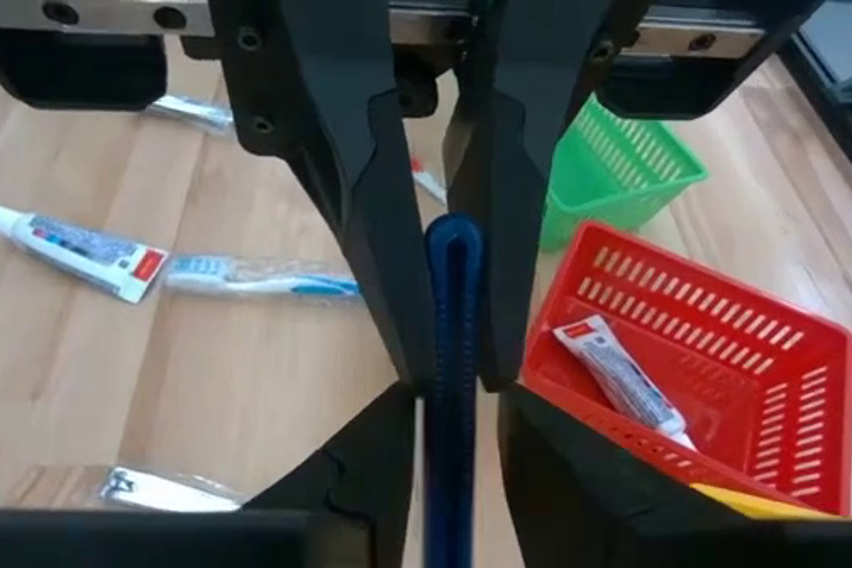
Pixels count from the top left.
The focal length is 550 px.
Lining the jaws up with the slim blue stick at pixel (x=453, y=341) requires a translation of 4 millimetres left and 17 millimetres up.
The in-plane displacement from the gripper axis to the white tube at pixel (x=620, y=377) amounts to 101 millimetres right and 84 millimetres down.
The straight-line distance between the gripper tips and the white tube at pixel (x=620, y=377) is 214 millimetres.
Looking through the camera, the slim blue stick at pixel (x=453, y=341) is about 95 millimetres away.
